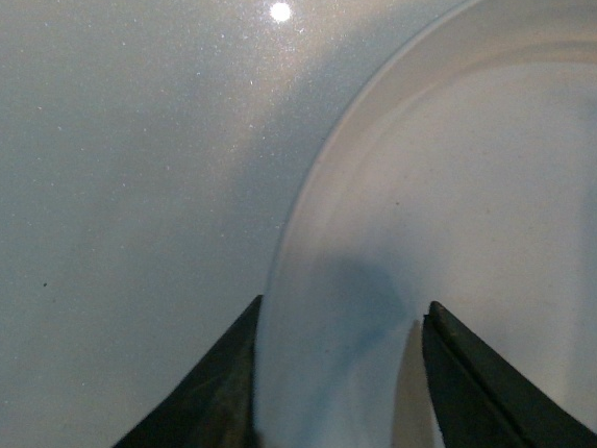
I'd like the distance from the camera to the surface at <235, 176>. (Unit: centimeters) Use a full sentence.
=> From the viewpoint of this photo, the surface at <235, 176> is 11.0 centimetres away.
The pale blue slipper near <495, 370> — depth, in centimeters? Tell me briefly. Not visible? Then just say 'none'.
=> none
